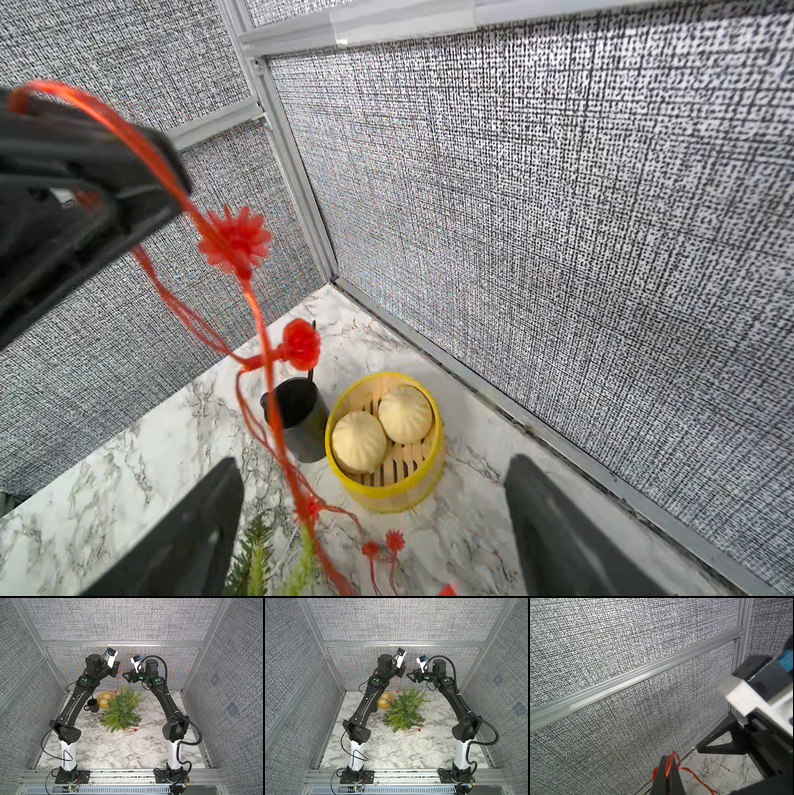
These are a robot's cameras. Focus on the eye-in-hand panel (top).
Prompt: Work out how far the spot at (726, 436) is from the camera's viewpoint.
Response: roughly 314 mm

Prompt: Check: the yellow steamer basket located at (384, 493) nearer than 200 mm to camera?
Response: no

Prompt: How far off is the spot at (530, 292) from whoever took this picture?
Response: roughly 389 mm

Prompt: Roughly how far is the yellow steamer basket located at (384, 493) from the spot at (530, 292) in the actual scene?
Response: roughly 284 mm

Prompt: From the camera, how far is the spot at (230, 35)?
Response: roughly 540 mm

Prompt: Is the separation between the spot at (735, 553) and the camera under 200 mm?
Response: no

Prompt: How far is the spot at (551, 571) from me, looking through this camera?
Response: roughly 80 mm

